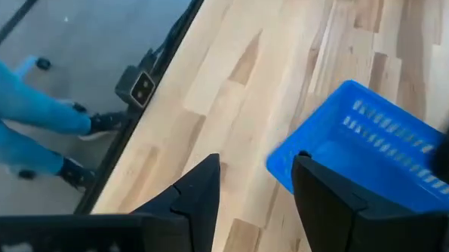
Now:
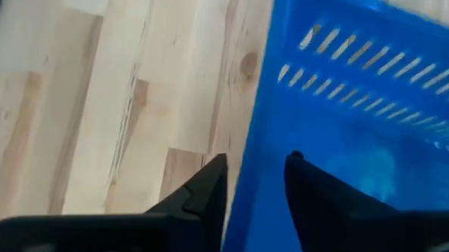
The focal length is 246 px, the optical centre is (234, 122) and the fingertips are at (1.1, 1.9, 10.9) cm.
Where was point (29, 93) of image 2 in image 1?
[148, 160]
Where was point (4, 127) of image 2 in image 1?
[128, 180]
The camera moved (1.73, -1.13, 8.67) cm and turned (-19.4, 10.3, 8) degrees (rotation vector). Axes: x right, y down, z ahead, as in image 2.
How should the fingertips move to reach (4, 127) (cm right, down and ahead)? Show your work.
Same point in image 1: (128, 180)
Lens distortion: small
Without the rotation = (128, 180) rotated by (19.4, -10.3, -8) degrees = (79, 115)
Parallax in x = 79 − 4 = 75 px
Pixels from centre = 79 − 234 = -155 px
Depth = (focal length × move right − pixels from centre × move ahead) ÷ parallax = (246 × 1.73 − (-155) × 8.67) ÷ 75 = (425.58 − (-1343.85)) ÷ 75 = 1769.43 ÷ 75 = 23.6 cm
Right of the camera ≈ -22.3 cm
Down from the camera ≈ 0.5 cm
Offset = (right, down, depth) − fingertips = (-22.3, 0.5, 23.6) − (1.1, 1.9, 10.9) = (-23.4, -1.4, 12.7) cm
Would closing now pinch that exact spot? no
